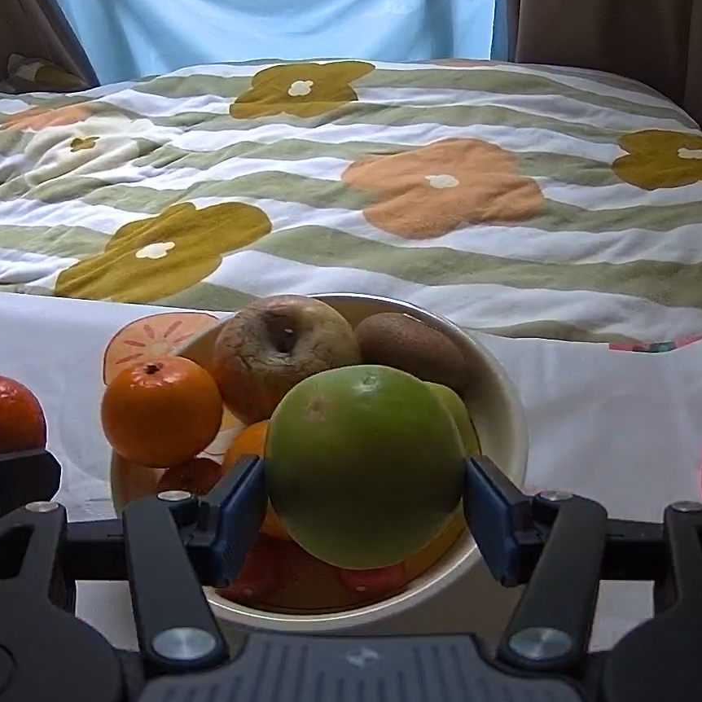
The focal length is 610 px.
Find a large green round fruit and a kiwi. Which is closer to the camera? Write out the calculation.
Large green round fruit: pixel (362, 446), depth ≈ 12.3 cm
Kiwi: pixel (394, 340), depth ≈ 30.3 cm
Depths: 12.3 < 30.3
Closer to the camera: large green round fruit
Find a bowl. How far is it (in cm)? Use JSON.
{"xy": [494, 405], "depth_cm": 29.3}
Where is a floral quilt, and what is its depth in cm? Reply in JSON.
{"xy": [498, 196], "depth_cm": 82.0}
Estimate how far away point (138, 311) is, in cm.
41.8
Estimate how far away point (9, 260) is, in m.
0.840
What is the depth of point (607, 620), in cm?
21.8
